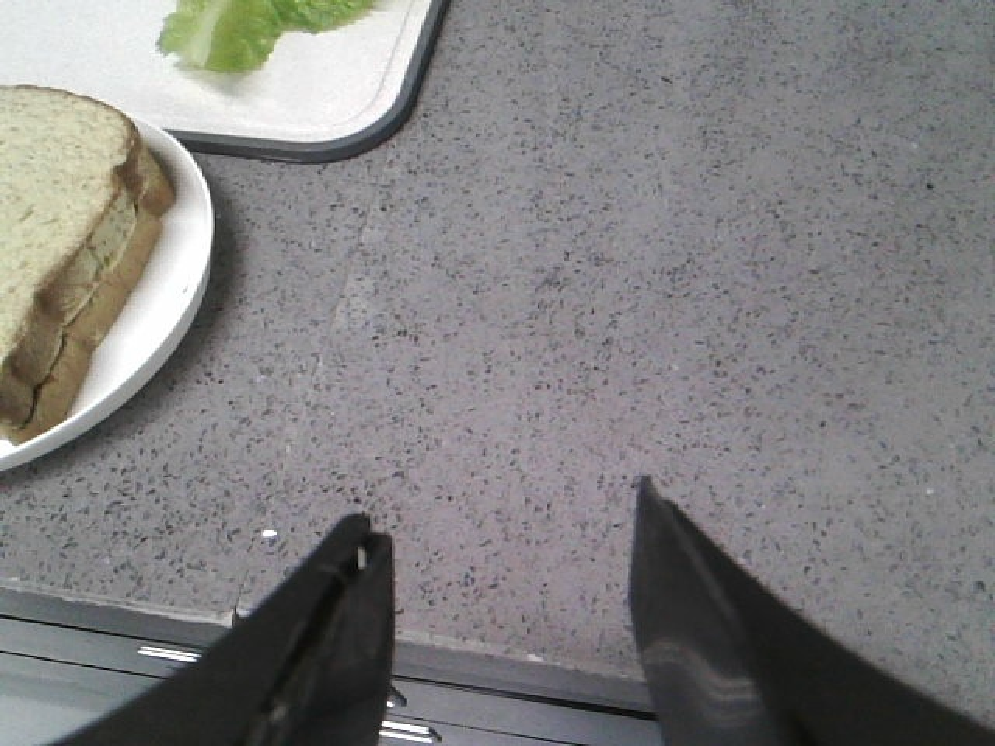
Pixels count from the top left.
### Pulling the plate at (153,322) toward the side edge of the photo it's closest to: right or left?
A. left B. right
A

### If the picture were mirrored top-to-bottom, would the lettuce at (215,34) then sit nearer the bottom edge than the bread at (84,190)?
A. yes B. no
A

